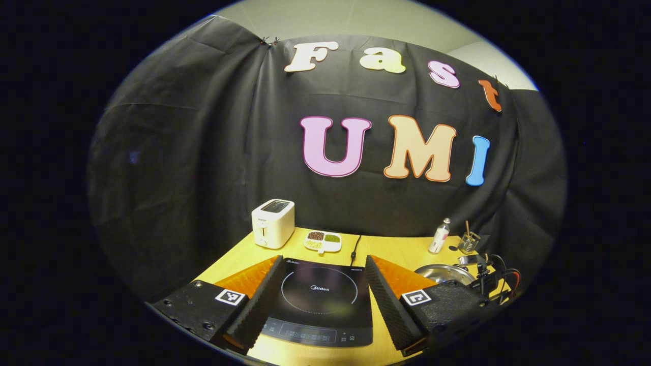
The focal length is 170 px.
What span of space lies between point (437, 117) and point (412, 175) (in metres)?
0.340

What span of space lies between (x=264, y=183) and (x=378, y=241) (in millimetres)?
640

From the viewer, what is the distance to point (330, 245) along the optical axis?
25.03 inches

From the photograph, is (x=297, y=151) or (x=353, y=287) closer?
(x=353, y=287)

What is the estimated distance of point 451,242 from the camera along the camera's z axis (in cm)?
64.0

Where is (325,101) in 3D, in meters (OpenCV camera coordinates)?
(-0.001, -0.428, 0.635)

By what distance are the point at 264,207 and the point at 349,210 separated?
0.374 metres

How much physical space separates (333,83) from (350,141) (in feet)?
1.069

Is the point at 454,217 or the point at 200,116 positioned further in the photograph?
the point at 454,217

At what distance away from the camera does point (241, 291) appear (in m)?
0.073

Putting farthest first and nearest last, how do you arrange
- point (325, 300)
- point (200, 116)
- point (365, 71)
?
point (365, 71)
point (200, 116)
point (325, 300)

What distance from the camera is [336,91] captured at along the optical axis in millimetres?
608

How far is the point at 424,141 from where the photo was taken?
580 millimetres

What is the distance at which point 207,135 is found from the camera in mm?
523

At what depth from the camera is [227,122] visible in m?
0.600

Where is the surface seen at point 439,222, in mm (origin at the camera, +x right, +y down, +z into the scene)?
(592, 216, 677)

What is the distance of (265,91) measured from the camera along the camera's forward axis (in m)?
0.668

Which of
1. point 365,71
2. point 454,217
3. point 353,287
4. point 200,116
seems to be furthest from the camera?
point 454,217

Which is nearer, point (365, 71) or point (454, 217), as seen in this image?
point (365, 71)

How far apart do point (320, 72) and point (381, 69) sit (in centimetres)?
29.4

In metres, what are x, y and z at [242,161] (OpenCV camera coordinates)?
(-0.411, -0.141, 0.721)

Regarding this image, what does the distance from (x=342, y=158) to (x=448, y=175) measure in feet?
1.703

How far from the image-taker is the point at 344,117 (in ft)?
2.084
